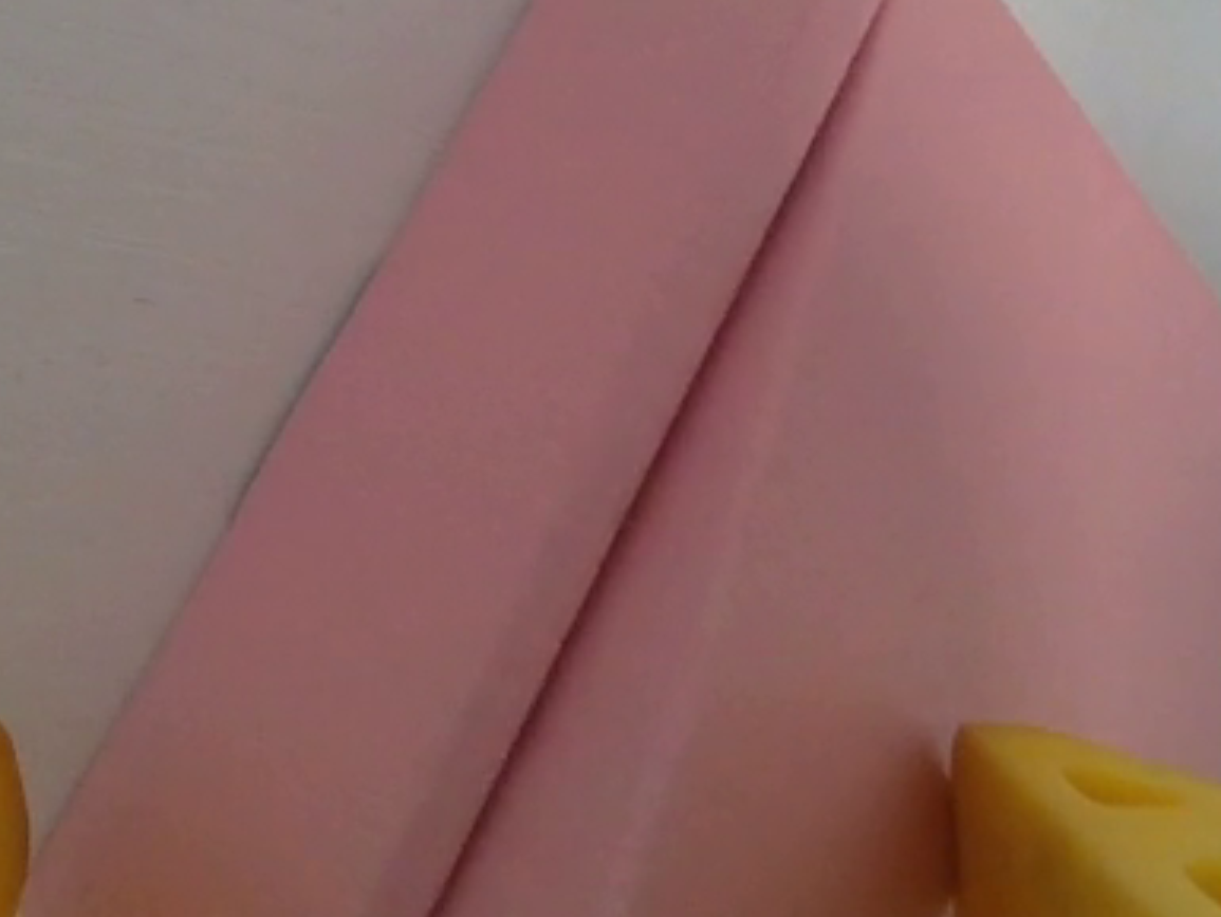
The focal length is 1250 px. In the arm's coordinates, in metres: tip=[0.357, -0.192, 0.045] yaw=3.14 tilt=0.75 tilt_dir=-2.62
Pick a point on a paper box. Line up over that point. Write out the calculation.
Paper box: pixel (737, 518)
Spot straight below the gripper: (496, 788)
Offset right in the image ≈ 0.009 m
Offset up in the image ≈ 0.022 m
Image right, in the arm's axes = (cos(yaw), sin(yaw)) = (cos(3.14), sin(3.14)) = (-1.000, 0.002)
Image up, in the arm's axes = (-sin(yaw), cos(yaw)) = (-0.002, -1.000)
Move = offset right × image right + offset up × image up = 0.009 × (-1.000, 0.002) + 0.022 × (-0.002, -1.000) = (-0.009, -0.022) m
Target = tip + move = (0.357, -0.192) + (-0.009, -0.022) = (0.348, -0.214) m
Distance to move = √((-0.009)² + (-0.022)²) = 0.024 m
Lined up before the move (within 0.02 m)? 0.024 ≥ 0.02, so no
